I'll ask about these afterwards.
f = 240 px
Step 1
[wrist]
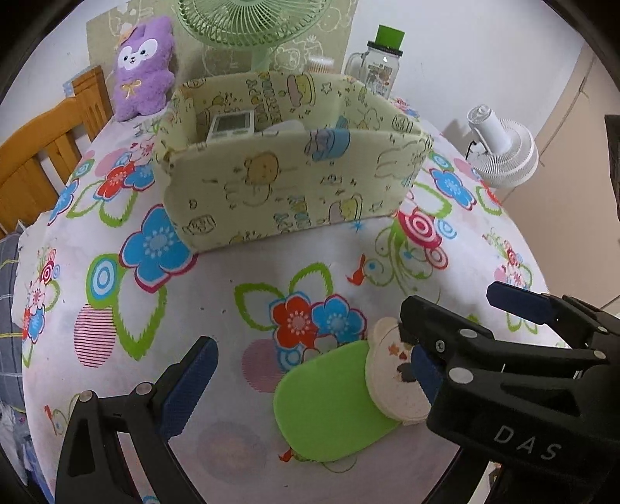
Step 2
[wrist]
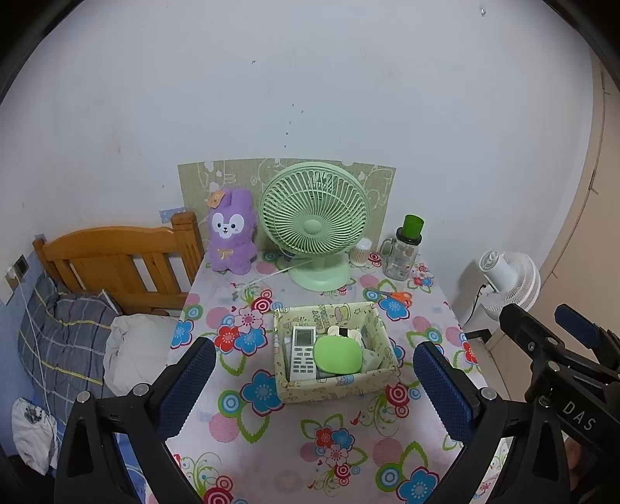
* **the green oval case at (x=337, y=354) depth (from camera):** 40.6 centimetres
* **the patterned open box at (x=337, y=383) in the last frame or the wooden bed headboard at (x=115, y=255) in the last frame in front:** the patterned open box
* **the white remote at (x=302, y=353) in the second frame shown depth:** 40.9 centimetres
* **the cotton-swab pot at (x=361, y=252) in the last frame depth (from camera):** 66.6 centimetres
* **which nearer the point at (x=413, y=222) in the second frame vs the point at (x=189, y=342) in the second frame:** the point at (x=189, y=342) in the second frame
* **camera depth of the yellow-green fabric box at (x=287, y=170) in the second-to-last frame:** 13.0 centimetres
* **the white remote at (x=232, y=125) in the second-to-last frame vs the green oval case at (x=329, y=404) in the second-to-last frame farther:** the white remote
